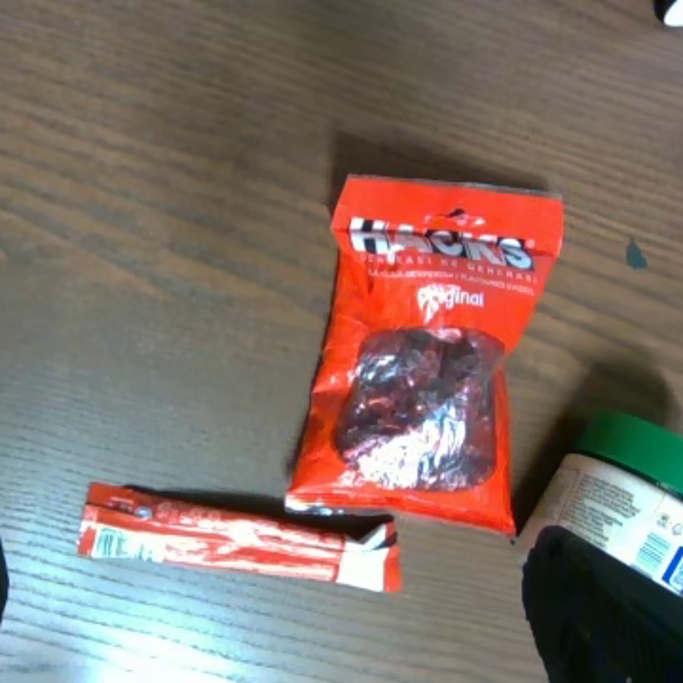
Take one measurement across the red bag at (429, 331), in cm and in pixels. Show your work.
True size ≈ 15.0 cm
Opposite edges: (401, 509), (454, 185)
Size in the image = sqrt((454 - 401)^2 + (509 - 185)^2) = 328 px
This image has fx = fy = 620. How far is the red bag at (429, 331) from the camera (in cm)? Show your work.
Distance from the camera = focal length * true size / size in the image = 620 * 15.0 / 328 = 28.4 cm
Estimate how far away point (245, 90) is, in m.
0.29
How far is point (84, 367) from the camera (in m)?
0.29
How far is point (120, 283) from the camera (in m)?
0.29
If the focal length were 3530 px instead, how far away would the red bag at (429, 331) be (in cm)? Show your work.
Distance from the camera = focal length * true size / size in the image = 3530 * 15.0 / 328 = 161.4 cm
